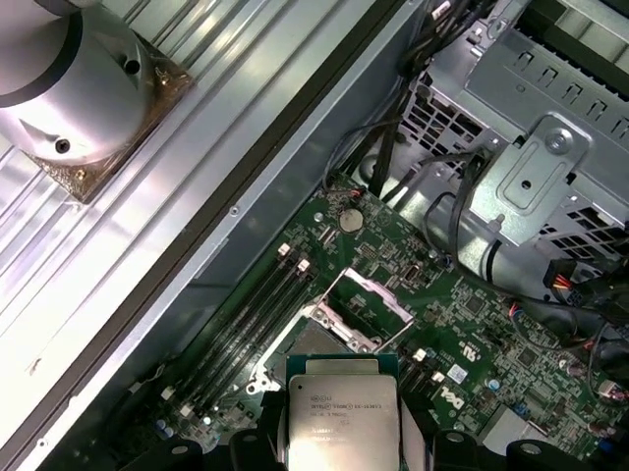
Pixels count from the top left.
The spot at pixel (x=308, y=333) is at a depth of 12.6 in.
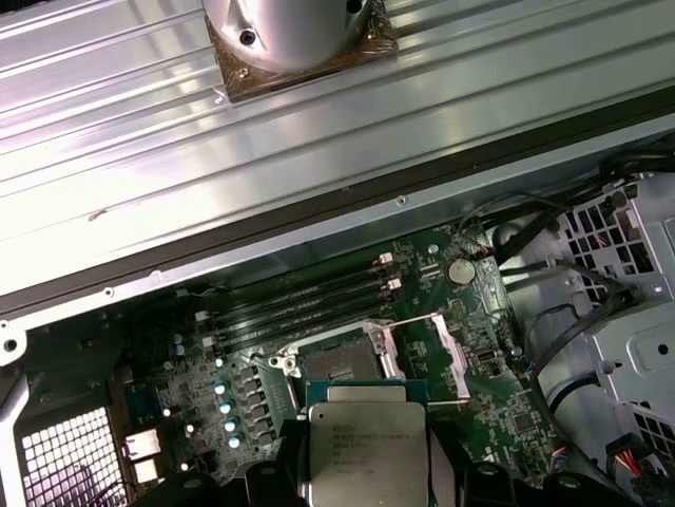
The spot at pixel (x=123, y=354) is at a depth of 12.5 in.
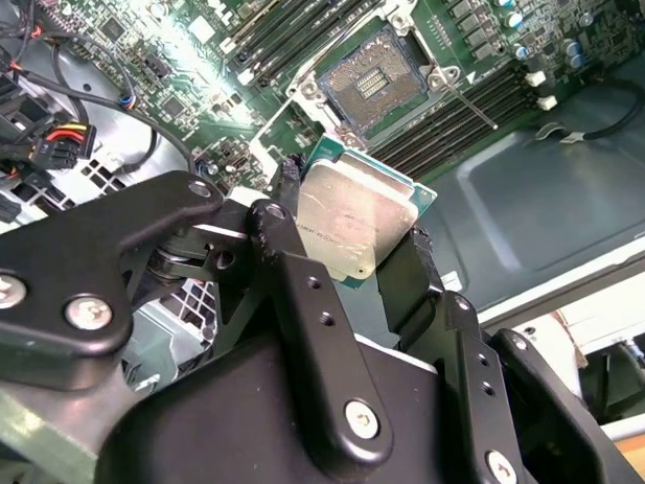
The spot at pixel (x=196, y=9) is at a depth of 10.1 in.
